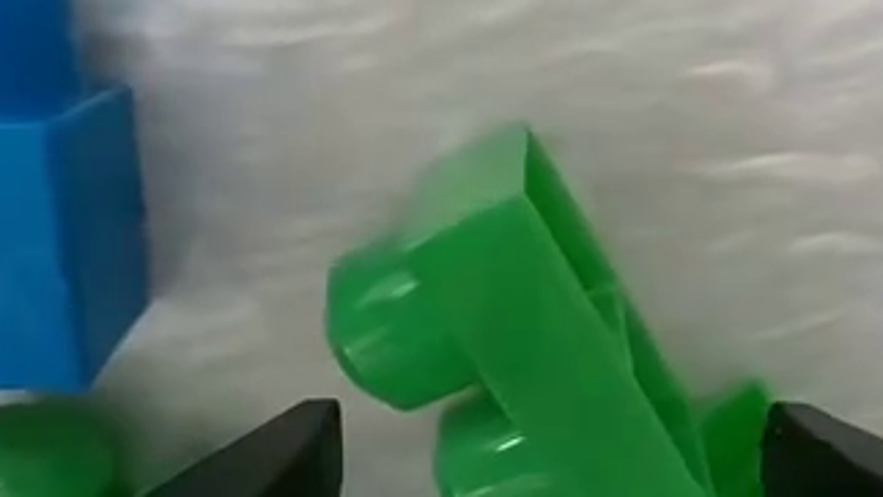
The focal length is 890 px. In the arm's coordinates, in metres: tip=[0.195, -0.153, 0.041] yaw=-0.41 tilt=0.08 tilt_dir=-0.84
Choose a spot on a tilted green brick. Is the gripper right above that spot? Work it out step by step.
Tilted green brick: pixel (560, 426)
Going straight down, the gripper lands at: (517, 410)
Offset right in the picture ≈ 0.005 m
Offset up in the picture ≈ -0.002 m
Picture right, in the arm's axes = (cos(yaw), sin(yaw)) = (cos(-0.41), sin(-0.41)) = (0.917, -0.399)
Picture up, in the arm's axes = (-sin(yaw), cos(yaw)) = (0.399, 0.917)
Move = offset right × picture right + offset up × picture up = 0.005 × (0.917, -0.399) + (-0.002) × (0.399, 0.917) = (0.004, -0.004) m
Target = tip + move = (0.195, -0.153) + (0.004, -0.004) = (0.199, -0.157) m
Distance to move = √(0.004² + (-0.004)²) = 0.006 m
Lined up (within 0.02 m)? 0.006 < 0.02, so yes
